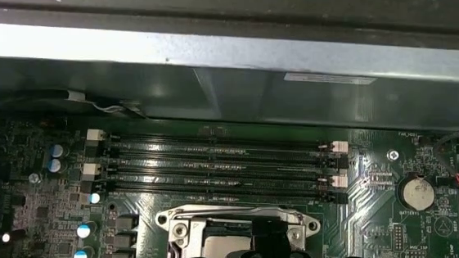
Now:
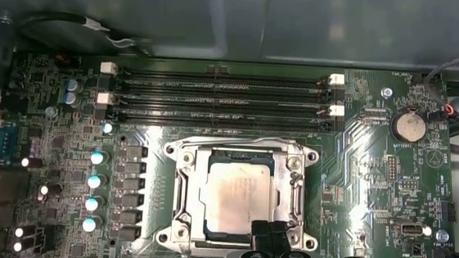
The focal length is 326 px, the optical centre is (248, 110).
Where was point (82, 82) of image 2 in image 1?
[68, 145]
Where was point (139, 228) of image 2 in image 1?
out of view
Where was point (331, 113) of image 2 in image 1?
[334, 184]
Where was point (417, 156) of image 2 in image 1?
[425, 224]
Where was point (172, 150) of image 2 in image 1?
[164, 219]
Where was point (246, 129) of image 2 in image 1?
[243, 197]
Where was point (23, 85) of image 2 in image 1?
[5, 148]
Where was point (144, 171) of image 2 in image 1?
[134, 242]
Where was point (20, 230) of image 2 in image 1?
out of view
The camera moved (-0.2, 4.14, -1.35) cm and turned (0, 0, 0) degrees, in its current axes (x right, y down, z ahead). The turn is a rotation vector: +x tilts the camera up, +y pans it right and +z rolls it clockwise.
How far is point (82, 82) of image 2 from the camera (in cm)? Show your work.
Same point in image 1: (68, 145)
Lens distortion: small
Without the rotation = (68, 145) rotated by (0, 0, 0) degrees = (68, 145)
Disparity in y = 145 - 82 = 63 px
Pixels from centre = 145 - 110 = 35 px
Depth = (focal length · move down - pixels from centre · move ahead) / disparity = (326 · 4.14 - 35 · (-1.35)) / 63 = (1349.64 - (-47.25)) / 63 = 1396.89 / 63 = 22.2 cm
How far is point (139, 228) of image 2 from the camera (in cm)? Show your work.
Same point in image 1: out of view, so can't triangulate
Depth ≈ 20.5 cm
